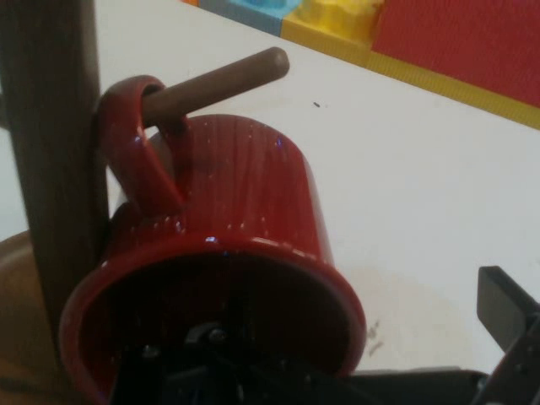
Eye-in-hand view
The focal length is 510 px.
| true distance the low peg at (214, 84) to the point at (326, 76) | 0.370 metres. |
| range to the low peg at (214, 84) | 0.158 metres. |
| estimated depth of the point at (93, 73) | 0.150 metres. |
| camera depth of the point at (276, 82) | 0.485 metres. |
